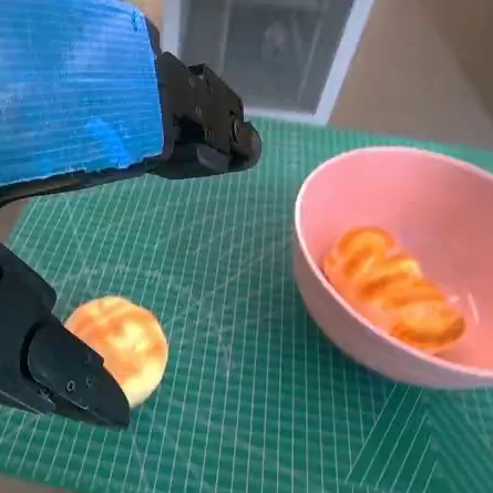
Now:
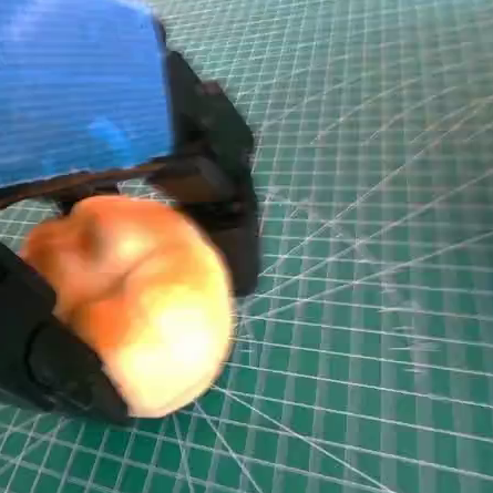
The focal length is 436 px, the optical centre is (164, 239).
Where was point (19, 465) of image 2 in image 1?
[40, 419]
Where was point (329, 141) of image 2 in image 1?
[202, 253]
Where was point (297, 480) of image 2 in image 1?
[174, 421]
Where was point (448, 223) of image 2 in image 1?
[248, 309]
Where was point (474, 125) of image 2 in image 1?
[269, 258]
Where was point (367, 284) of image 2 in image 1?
[211, 336]
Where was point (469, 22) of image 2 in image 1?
[278, 192]
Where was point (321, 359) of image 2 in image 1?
[188, 370]
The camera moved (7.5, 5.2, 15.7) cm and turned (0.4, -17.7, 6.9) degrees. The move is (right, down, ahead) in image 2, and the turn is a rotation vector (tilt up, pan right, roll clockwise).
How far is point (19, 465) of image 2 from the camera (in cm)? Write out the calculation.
Match in image 1: (40, 419)
Lens distortion: small
Corrected for the turn = (40, 419) rotated by (-0.4, 17.7, -6.9) degrees = (199, 422)
Disparity in x = 199 − 19 = 180 px
Pixels from centre = 199 − 164 = 35 px
Depth = (focal length × move right − pixels from centre × move ahead) ÷ disparity = (436 × 7.5 − 35 × 15.7) ÷ 180 = (3270 − 549.5) ÷ 180 = 2720.5 ÷ 180 = 15.1 cm
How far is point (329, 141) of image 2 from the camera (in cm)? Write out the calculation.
Match in image 1: (202, 253)
Lens distortion: small
Corrected for the turn = (202, 253) rotated by (-0.4, 17.7, -6.9) degrees = (348, 244)
Disparity in y = 244 − 141 = 103 px
Pixels from centre = 244 − 239 = 5 px
Depth = (focal length × move down − pixels from centre × move ahead) ÷ disparity = (436 × 5.2 − 5 × 15.7) ÷ 103 = (2267.2 − 78.5) ÷ 103 = 2188.7 ÷ 103 = 21.2 cm
